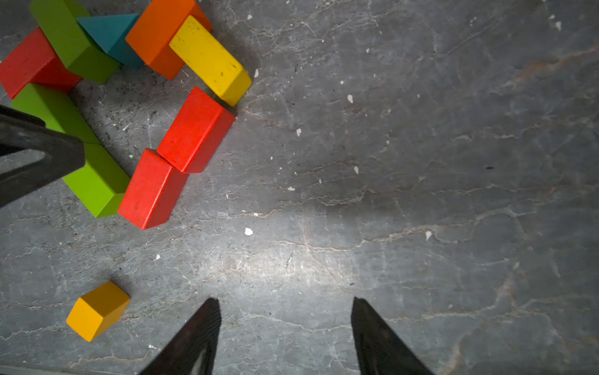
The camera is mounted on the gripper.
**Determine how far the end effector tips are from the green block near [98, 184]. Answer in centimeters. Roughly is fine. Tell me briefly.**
19 cm.

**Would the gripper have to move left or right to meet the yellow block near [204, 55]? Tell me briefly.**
The yellow block near [204, 55]? left.

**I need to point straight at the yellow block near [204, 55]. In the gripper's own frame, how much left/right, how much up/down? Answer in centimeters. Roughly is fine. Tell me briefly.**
You'd move 7 cm to the left and 10 cm up.

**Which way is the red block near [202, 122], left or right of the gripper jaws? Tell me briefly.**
Hmm, left.

